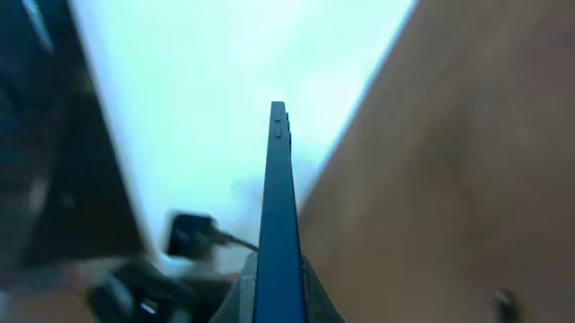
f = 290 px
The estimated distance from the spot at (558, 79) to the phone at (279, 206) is 25 centimeters.
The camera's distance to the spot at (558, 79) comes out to 22 centimeters.
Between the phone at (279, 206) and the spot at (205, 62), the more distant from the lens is the spot at (205, 62).
